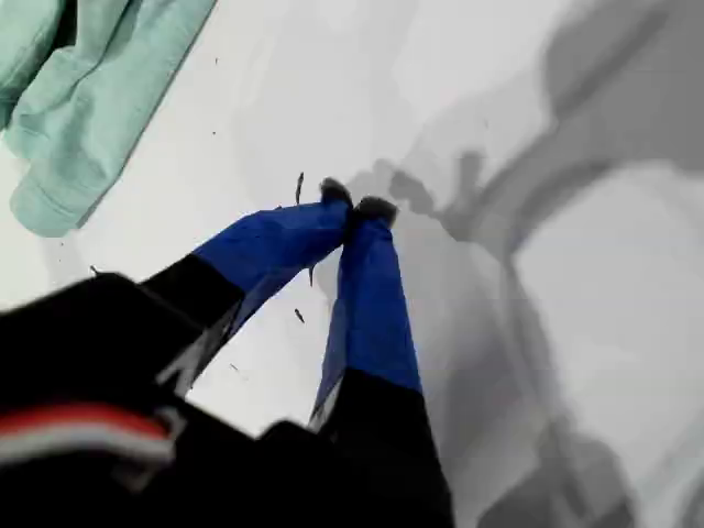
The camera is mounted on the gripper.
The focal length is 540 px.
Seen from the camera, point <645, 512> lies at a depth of 16cm.
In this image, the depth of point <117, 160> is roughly 24cm.
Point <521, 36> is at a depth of 16cm.
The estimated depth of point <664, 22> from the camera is 14cm.
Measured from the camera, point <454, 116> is 17cm away.
